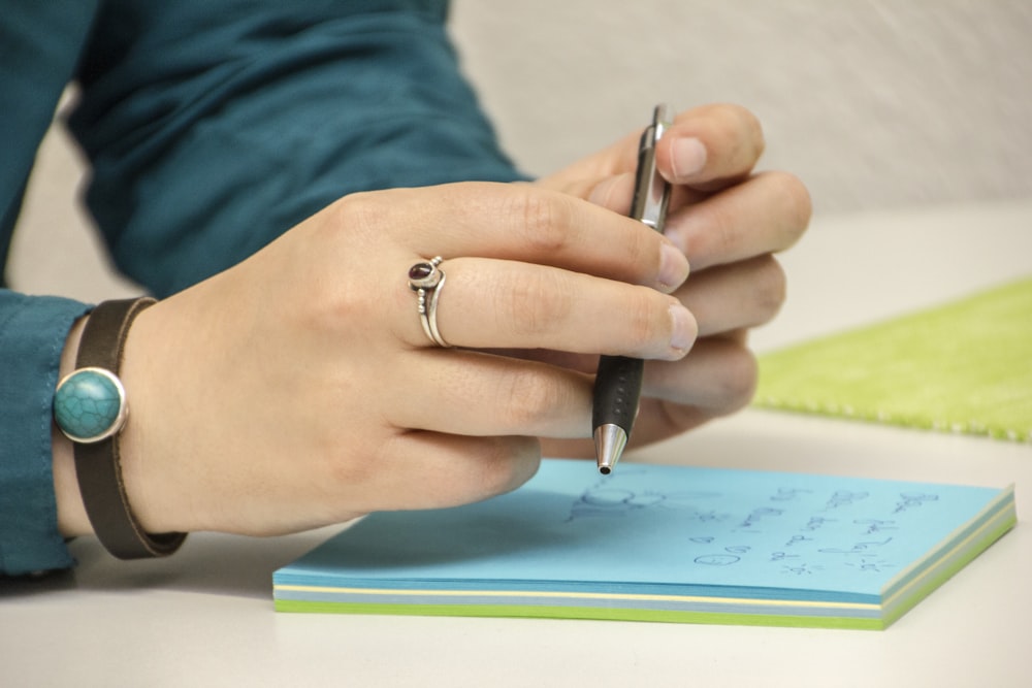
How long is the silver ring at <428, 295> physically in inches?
0.7 in
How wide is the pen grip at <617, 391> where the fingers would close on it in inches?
0.4 in
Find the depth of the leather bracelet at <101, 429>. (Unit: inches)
15.8 in
